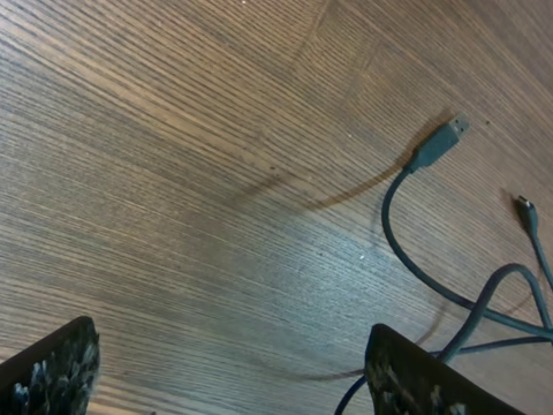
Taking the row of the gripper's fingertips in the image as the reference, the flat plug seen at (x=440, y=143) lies above it.
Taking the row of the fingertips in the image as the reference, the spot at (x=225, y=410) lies below it.
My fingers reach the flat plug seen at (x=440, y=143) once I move 13 centimetres to the right, 1 centimetre up and 15 centimetres forward.
